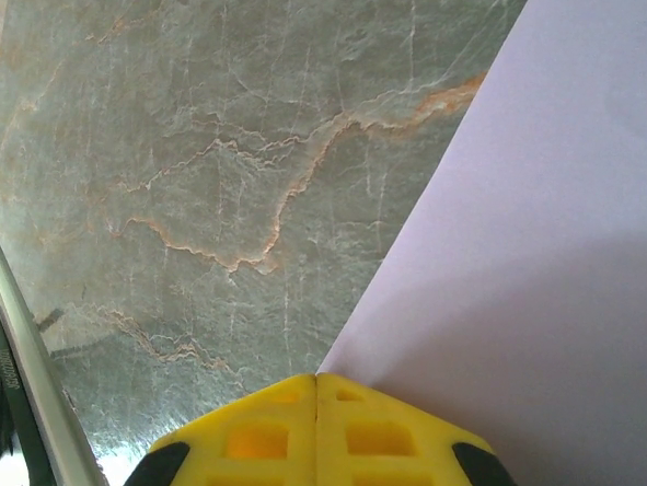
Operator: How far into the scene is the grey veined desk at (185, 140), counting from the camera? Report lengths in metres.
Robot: 0.154 metres, roughly.
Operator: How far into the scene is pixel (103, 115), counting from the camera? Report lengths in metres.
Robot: 0.214 metres, roughly.
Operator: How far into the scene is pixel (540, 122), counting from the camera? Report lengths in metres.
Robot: 0.072 metres, roughly.
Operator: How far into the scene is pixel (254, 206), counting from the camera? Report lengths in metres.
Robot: 0.124 metres, roughly.
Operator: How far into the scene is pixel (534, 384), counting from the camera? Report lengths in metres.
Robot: 0.070 metres, roughly.
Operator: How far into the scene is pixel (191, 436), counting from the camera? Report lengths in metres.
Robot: 0.067 metres, roughly.
